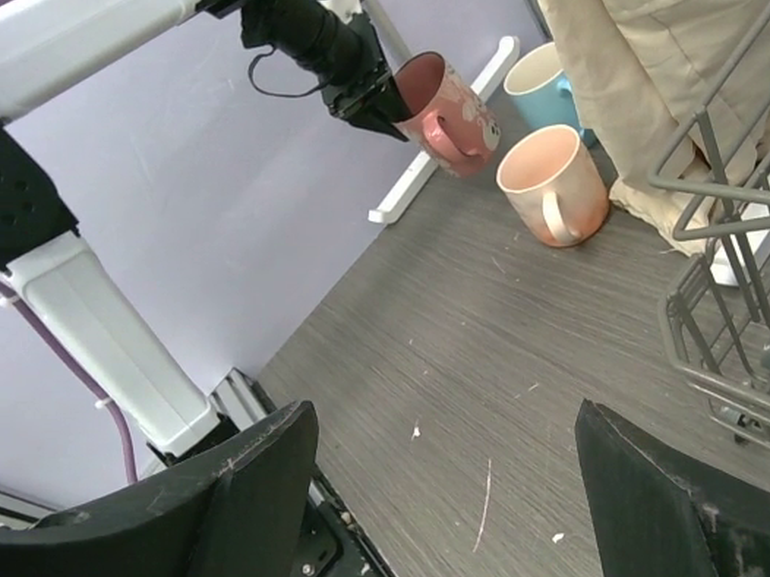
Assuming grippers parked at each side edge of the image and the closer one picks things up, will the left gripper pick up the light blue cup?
no
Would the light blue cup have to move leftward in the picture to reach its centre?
yes
